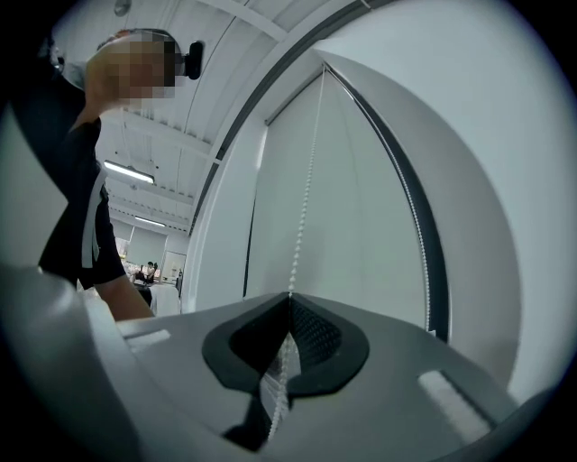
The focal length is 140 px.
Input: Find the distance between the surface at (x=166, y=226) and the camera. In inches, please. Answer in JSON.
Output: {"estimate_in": 164.7}
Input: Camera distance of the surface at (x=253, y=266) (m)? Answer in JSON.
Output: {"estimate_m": 0.645}
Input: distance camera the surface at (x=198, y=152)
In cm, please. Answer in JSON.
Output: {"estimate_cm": 152.5}
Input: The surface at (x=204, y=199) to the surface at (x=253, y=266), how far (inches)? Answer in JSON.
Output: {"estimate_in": 108.5}
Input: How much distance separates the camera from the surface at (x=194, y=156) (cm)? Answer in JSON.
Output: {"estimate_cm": 174.5}
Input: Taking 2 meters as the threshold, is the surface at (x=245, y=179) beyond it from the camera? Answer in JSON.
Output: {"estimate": false}
